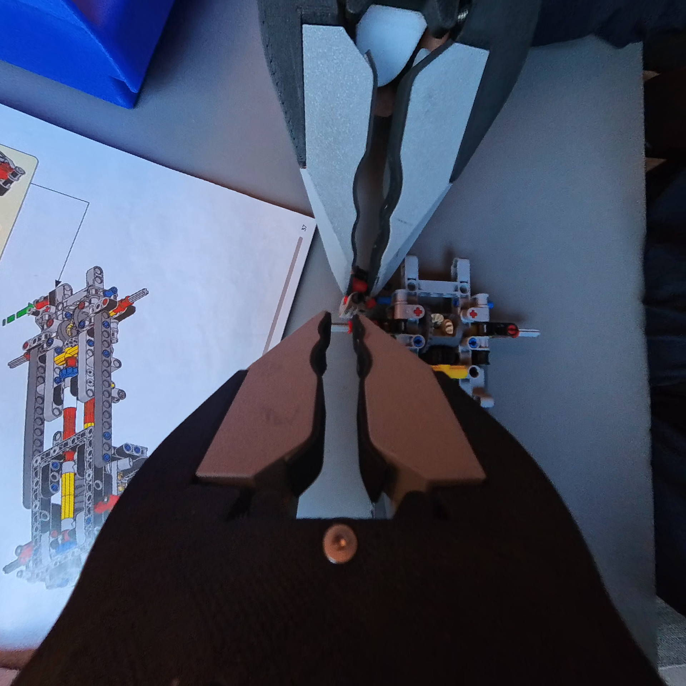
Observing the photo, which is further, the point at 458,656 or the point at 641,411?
the point at 641,411

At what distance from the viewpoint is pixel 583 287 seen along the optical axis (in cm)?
20.2

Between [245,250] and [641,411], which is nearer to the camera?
[245,250]

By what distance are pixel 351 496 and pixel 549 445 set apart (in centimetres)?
13.5

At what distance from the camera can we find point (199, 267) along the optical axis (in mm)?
161

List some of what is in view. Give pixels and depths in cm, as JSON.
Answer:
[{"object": "open instruction booklet", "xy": [185, 259], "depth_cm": 16.0}, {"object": "thin grey axle", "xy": [339, 328], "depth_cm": 16.1}, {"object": "blue bin", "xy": [74, 48], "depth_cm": 12.6}]

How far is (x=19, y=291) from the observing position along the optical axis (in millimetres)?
146

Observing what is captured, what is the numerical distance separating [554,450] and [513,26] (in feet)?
0.710

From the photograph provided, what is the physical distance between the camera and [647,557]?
0.195 metres

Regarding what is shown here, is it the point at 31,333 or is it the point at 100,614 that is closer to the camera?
the point at 100,614

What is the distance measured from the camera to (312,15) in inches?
3.63

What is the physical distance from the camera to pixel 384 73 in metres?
0.121

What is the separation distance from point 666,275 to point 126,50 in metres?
0.329

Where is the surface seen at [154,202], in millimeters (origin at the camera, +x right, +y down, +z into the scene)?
(-104, -78, 160)

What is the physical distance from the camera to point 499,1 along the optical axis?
0.093 meters

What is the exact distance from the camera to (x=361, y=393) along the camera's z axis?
0.291ft

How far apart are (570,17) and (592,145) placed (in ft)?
0.263

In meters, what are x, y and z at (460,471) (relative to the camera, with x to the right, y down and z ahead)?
(0.027, 0.029, 0.065)
